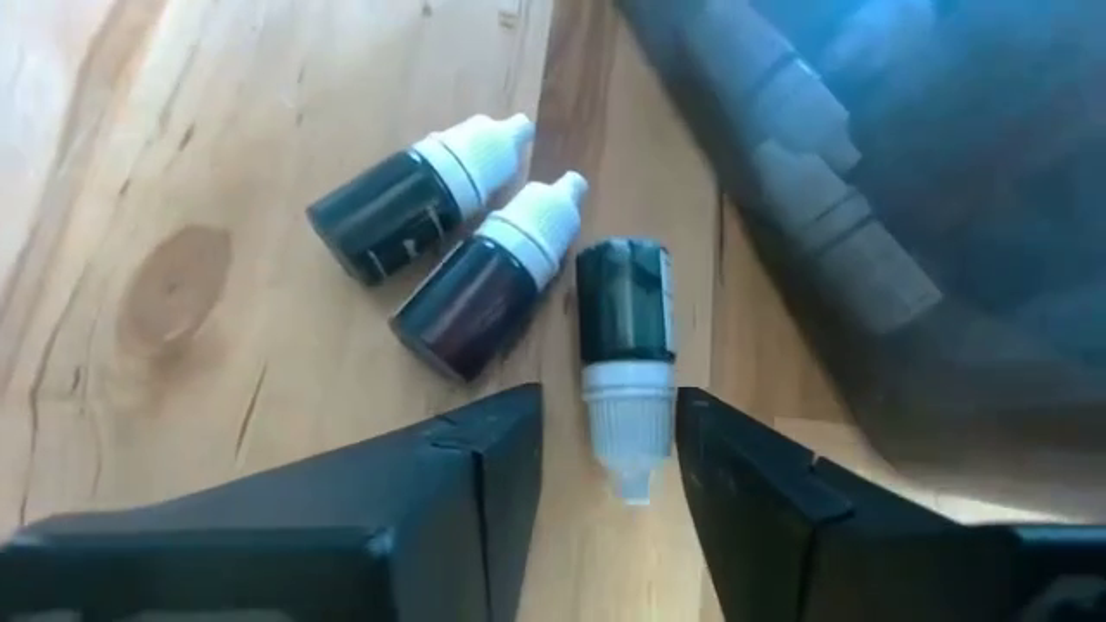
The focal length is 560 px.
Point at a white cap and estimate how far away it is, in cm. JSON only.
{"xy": [531, 227], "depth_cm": 10.6}
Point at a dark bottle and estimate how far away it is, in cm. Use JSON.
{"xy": [386, 216], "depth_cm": 10.4}
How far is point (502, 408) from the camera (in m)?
0.093
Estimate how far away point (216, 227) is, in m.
0.114
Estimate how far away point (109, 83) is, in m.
0.120
